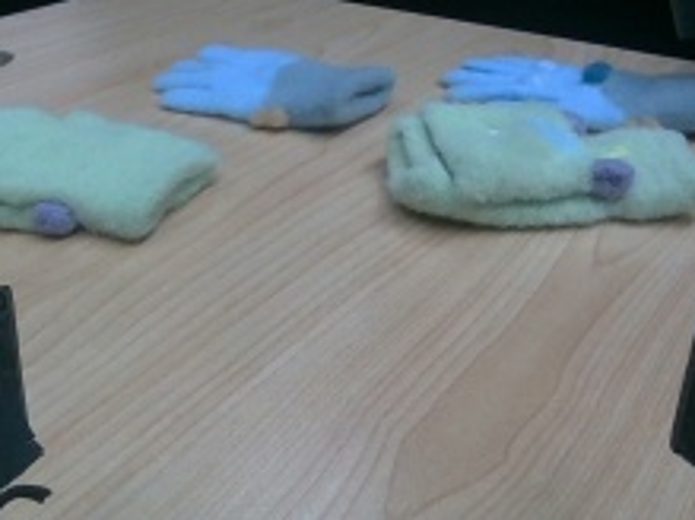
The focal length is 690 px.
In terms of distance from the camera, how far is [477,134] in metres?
0.267

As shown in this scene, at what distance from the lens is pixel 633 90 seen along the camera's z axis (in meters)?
0.344

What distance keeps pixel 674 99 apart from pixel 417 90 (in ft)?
0.404

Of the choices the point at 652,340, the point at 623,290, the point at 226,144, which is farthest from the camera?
the point at 226,144

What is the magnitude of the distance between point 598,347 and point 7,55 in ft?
1.332

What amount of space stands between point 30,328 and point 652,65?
14.70 inches

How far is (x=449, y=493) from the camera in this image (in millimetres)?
158

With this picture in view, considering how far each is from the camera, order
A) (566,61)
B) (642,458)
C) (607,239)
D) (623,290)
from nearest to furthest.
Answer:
(642,458) < (623,290) < (607,239) < (566,61)

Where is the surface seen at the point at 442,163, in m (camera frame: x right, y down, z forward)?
(0.034, -0.035, 0.260)

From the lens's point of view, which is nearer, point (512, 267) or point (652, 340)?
point (652, 340)

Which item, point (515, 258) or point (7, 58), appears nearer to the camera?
point (515, 258)

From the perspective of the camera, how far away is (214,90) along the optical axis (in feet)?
1.171

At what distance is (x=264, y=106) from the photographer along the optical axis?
0.334m

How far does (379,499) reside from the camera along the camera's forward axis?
0.155 metres

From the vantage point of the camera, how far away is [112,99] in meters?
0.366

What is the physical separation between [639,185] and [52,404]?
0.699 feet

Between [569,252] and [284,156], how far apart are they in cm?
12.9

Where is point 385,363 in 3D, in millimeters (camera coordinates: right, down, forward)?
(10, 29, 195)

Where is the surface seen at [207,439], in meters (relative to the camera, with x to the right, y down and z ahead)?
(-0.035, 0.045, 0.168)

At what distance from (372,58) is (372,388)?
28.6 cm

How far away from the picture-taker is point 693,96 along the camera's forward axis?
332 millimetres

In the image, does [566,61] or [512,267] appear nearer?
[512,267]

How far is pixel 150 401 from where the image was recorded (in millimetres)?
178
